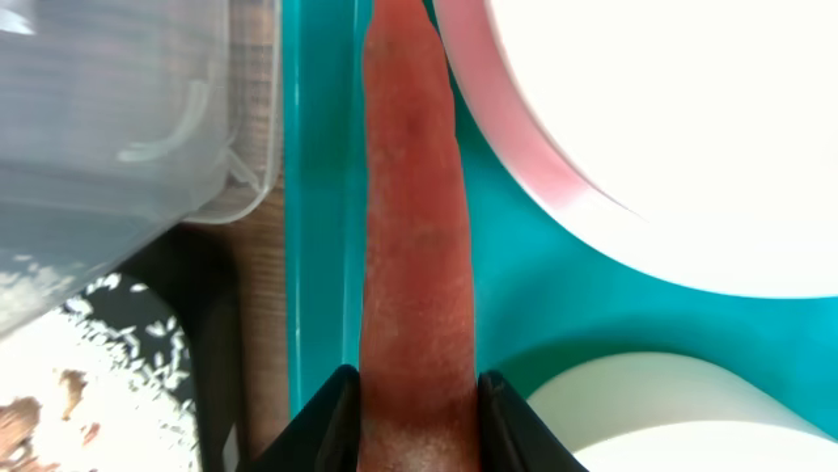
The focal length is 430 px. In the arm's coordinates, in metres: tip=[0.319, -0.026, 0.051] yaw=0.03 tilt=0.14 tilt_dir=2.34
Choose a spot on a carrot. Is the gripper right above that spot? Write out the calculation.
Carrot: pixel (417, 329)
Spot straight below the gripper: (415, 388)
Error right in the image ≈ 0.001 m
Error up in the image ≈ 0.019 m
Image right, in the arm's axes = (cos(yaw), sin(yaw)) = (cos(0.03), sin(0.03)) = (1.000, 0.030)
Image up, in the arm's axes = (-sin(yaw), cos(yaw)) = (-0.030, 1.000)
Move = error right · image right + error up · image up = 0.001 · (1.000, 0.030) + 0.019 · (-0.030, 1.000) = (0.000, 0.019) m
Target = tip + move = (0.319, -0.026) + (0.000, 0.019) = (0.319, -0.007) m
Distance to move = √(0.000² + 0.019²) = 0.019 m
Lined up (within 0.02 m)? 0.019 < 0.02, so yes
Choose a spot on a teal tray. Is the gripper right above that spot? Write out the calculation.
Teal tray: pixel (571, 308)
Spot straight below the gripper: (415, 388)
Error right in the image ≈ 0.048 m
Error up in the image ≈ -0.008 m, ignoring height (the point only appears above the landing spot because of the viewpoint)
Image right, in the arm's axes = (cos(yaw), sin(yaw)) = (cos(0.03), sin(0.03)) = (1.000, 0.030)
Image up, in the arm's axes = (-sin(yaw), cos(yaw)) = (-0.030, 1.000)
Move = error right · image right + error up · image up = 0.048 · (1.000, 0.030) + (-0.008) · (-0.030, 1.000) = (0.048, -0.007) m
Target = tip + move = (0.319, -0.026) + (0.048, -0.007) = (0.367, -0.033) m
Distance to move = √(0.048² + (-0.007)²) = 0.049 m
Lined up (within 0.02 m)? 0.049 ≥ 0.02, so no
